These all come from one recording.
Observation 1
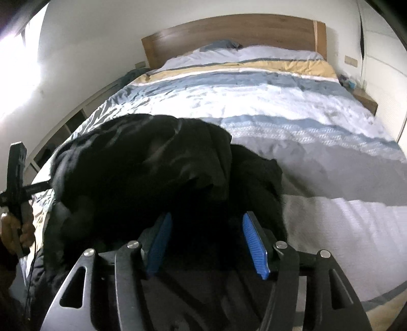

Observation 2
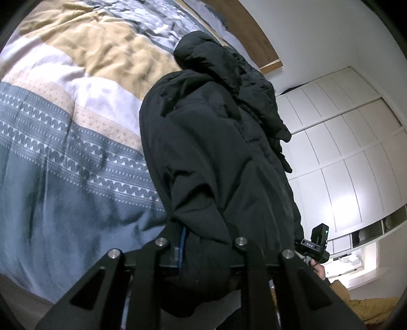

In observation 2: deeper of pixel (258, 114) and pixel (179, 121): Pixel (258, 114)
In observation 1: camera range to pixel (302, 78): 670 mm
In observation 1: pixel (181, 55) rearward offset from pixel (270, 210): 1064 mm
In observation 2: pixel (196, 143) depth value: 135 mm
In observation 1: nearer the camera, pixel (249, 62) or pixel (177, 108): Pixel (177, 108)
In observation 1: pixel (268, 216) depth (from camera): 161 mm
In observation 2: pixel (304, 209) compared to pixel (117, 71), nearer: Pixel (117, 71)
